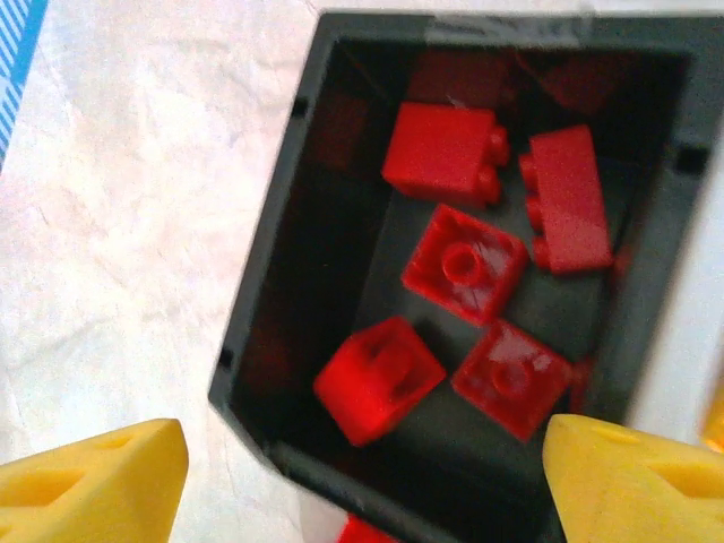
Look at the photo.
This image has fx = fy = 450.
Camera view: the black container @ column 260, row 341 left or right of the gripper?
left
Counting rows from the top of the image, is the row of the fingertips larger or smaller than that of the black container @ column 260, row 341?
larger
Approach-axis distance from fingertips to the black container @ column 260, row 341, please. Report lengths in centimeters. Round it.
6 cm
